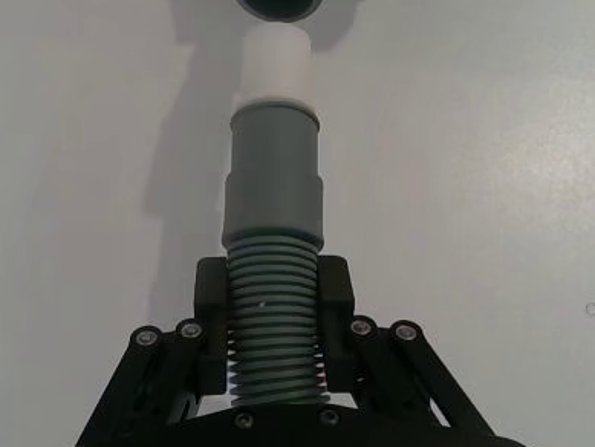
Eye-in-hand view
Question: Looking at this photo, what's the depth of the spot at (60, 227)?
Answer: It's roughly 263 mm from the lens.

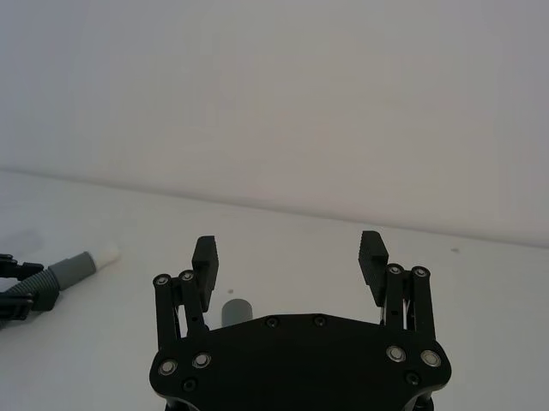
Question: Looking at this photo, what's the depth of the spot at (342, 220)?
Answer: It's roughly 537 mm from the lens.

